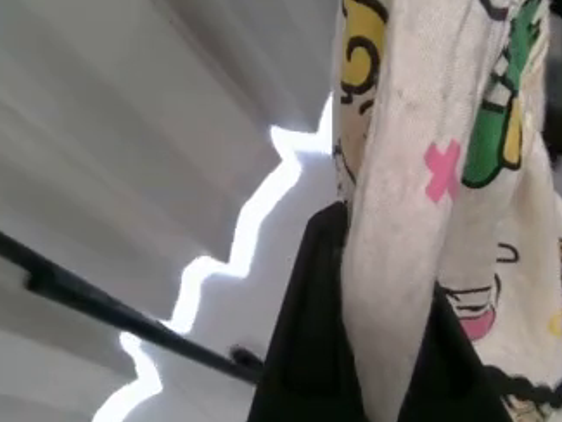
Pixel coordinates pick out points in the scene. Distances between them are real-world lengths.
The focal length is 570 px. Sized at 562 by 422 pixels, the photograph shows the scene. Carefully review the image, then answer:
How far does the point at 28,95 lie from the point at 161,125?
265 millimetres

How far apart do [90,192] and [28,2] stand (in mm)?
347

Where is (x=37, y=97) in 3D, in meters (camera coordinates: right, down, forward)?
(-0.398, -0.184, 0.941)

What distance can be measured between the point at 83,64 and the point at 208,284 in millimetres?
579

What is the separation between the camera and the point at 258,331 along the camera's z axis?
1.246 m

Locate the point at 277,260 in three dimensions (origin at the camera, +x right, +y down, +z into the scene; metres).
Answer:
(-0.008, 0.117, 1.309)

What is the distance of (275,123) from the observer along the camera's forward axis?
1.334 metres

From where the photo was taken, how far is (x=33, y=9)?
34.92 inches

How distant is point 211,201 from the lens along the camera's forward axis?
128.8cm

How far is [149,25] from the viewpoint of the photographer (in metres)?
1.026

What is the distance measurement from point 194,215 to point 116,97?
1.075ft

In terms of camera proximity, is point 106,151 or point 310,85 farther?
point 310,85

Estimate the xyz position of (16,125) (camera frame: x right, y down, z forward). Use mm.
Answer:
(-430, -138, 934)

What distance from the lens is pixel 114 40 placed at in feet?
3.267

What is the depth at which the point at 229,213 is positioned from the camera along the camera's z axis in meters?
1.330

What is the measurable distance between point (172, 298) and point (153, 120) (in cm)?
42.6

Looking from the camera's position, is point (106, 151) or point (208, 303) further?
point (208, 303)

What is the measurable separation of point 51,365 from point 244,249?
0.486 metres

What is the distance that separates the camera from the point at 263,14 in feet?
3.879

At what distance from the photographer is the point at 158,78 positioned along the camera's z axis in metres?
1.085

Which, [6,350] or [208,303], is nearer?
[6,350]
